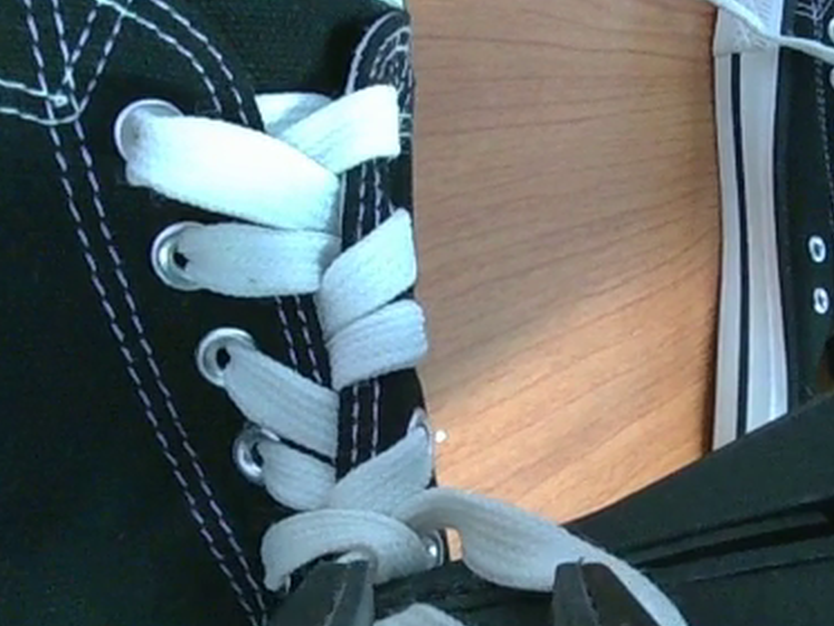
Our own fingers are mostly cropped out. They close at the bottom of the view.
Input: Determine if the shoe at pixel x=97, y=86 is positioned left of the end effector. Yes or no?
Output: yes
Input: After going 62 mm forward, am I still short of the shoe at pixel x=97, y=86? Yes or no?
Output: no
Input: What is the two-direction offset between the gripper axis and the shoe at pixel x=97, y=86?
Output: 47 mm to the left and 49 mm up
